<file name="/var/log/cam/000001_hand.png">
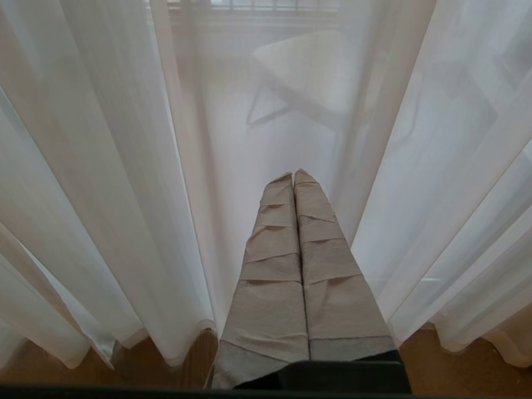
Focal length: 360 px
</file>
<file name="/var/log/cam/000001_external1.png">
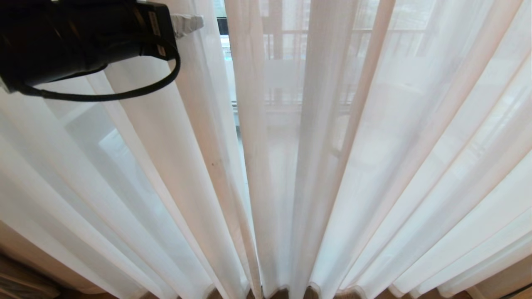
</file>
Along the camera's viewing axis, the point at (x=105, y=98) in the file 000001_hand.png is 488 millimeters out.
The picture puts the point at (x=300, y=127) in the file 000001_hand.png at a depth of 547 millimeters.
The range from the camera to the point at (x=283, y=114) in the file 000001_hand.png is 538 millimeters.
